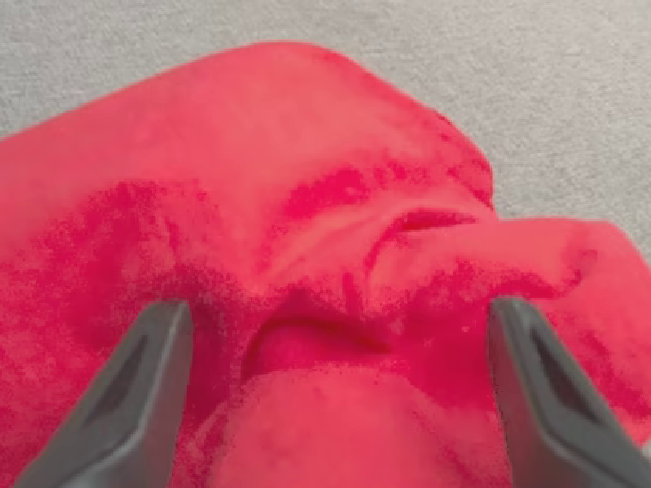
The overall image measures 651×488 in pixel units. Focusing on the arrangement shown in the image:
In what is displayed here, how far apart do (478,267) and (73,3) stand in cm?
23.9

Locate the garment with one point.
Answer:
(313, 484)

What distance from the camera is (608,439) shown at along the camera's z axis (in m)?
0.08

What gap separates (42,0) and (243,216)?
223 mm

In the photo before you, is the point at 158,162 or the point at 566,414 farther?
the point at 158,162

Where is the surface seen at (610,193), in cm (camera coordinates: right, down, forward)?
(13.0, -2.3, 35.0)

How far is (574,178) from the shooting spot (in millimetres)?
347

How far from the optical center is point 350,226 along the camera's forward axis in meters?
0.13

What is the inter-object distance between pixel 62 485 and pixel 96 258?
0.05 meters

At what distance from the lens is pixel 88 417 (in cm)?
8.4

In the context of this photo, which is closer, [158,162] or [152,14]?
[158,162]

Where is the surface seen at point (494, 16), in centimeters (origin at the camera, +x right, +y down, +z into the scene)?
(9.2, -12.6, 42.2)

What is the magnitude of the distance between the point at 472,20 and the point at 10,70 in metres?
0.25

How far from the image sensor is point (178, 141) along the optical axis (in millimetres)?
128

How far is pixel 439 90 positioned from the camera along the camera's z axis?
355 millimetres

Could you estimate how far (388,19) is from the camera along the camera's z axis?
0.38m

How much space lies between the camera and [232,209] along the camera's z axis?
0.12 metres
